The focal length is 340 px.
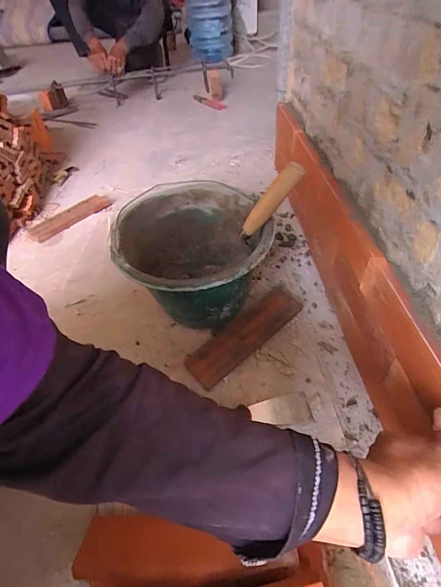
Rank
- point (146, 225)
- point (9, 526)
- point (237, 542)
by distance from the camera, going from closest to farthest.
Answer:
point (237, 542) < point (9, 526) < point (146, 225)

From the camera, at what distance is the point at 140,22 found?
4.452ft

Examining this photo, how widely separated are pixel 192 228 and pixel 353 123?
0.334 meters

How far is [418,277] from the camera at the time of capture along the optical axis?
390 millimetres

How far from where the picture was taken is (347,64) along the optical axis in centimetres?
54.3

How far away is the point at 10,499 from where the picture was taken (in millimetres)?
437

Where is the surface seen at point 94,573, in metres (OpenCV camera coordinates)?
(-0.130, 0.288, 0.344)

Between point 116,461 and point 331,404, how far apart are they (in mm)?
360

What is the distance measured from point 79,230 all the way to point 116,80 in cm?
98.5

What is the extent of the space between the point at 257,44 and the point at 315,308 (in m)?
1.771

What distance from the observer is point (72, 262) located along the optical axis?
2.675ft

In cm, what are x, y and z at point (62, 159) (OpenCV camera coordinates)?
(-56.6, -48.0, 119.7)

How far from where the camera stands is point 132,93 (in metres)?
1.673

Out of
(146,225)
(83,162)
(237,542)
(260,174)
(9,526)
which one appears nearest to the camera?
(237,542)

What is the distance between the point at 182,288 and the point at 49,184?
35.19 inches

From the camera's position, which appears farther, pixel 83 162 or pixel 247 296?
pixel 83 162

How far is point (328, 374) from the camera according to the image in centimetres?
54.9

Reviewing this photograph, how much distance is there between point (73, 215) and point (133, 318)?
16.90 inches

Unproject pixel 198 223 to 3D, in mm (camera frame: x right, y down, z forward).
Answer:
(-44, -140, 673)

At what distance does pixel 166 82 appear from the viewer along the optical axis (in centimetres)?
170.2

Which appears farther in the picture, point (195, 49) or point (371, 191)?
point (195, 49)

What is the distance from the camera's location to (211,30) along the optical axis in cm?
168.6

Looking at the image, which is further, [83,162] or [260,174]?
[83,162]
